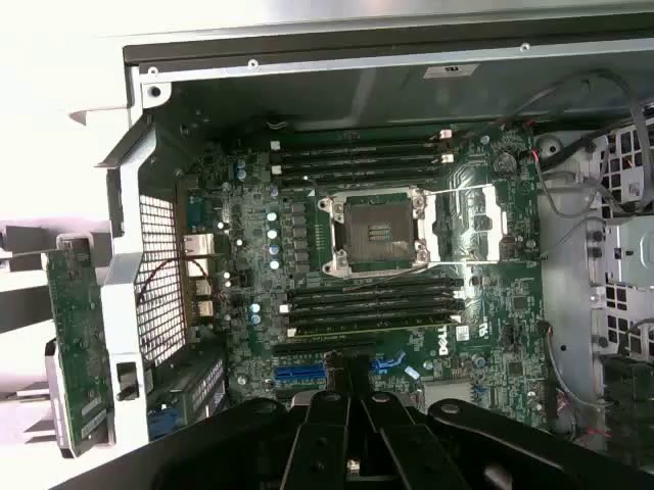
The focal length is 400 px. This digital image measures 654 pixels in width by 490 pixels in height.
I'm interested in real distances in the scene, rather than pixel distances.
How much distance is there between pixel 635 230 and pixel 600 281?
109mm

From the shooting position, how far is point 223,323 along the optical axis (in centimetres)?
35.0

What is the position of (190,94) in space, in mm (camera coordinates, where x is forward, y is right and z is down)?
(239, -81, -93)

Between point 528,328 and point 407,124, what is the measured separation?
8.28 inches

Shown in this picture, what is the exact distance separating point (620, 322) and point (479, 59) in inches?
11.01

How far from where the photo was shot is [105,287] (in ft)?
0.657

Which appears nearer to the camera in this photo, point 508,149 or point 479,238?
point 479,238

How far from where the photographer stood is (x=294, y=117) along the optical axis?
31.7 cm

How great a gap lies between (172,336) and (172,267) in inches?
1.96

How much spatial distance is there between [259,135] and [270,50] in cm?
14.8

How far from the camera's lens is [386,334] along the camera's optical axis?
355 mm

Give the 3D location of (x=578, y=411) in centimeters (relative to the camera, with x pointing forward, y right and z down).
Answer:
(36.1, 22.9, 14.7)

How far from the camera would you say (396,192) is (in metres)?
0.351

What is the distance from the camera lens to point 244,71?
0.200 metres

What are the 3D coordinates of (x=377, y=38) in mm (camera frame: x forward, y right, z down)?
(199, 26, -106)

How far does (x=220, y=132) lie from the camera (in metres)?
0.331

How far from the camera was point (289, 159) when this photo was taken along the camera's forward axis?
343 mm

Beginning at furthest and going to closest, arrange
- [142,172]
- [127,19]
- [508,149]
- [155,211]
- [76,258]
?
1. [508,149]
2. [76,258]
3. [155,211]
4. [142,172]
5. [127,19]

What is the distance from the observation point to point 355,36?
0.199 meters

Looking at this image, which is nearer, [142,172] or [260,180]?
[142,172]

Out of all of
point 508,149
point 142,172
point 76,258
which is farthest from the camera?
point 508,149

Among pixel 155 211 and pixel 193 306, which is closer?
pixel 155 211

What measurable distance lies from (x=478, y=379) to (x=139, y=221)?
306 mm
